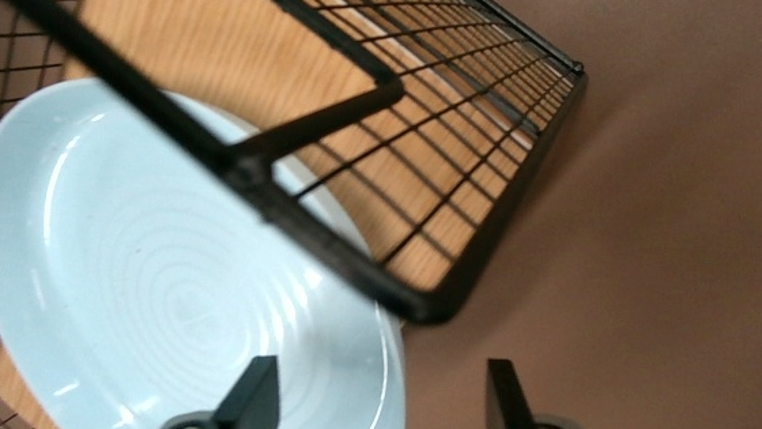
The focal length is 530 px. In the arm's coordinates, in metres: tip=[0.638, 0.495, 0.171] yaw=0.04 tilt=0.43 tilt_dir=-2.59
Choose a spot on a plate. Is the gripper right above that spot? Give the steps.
Plate: pixel (161, 274)
Where the gripper would land: (393, 374)
Gap right in the image ≈ -0.097 m
Gap up in the image ≈ 0.017 m
Image right, in the arm's axes = (cos(yaw), sin(yaw)) = (cos(0.04), sin(0.04)) = (0.999, 0.040)
Image up, in the arm's axes = (-sin(yaw), cos(yaw)) = (-0.040, 0.999)
Move = gap right · image right + gap up · image up = -0.097 · (0.999, 0.040) + 0.017 · (-0.040, 0.999) = (-0.098, 0.013) m
Goal = tip + move = (0.638, 0.495) + (-0.098, 0.013) = (0.540, 0.508) m
Length of the move = √((-0.098)² + 0.013²) = 0.099 m
Lined up (within 0.02 m)? 0.099 ≥ 0.02, so no
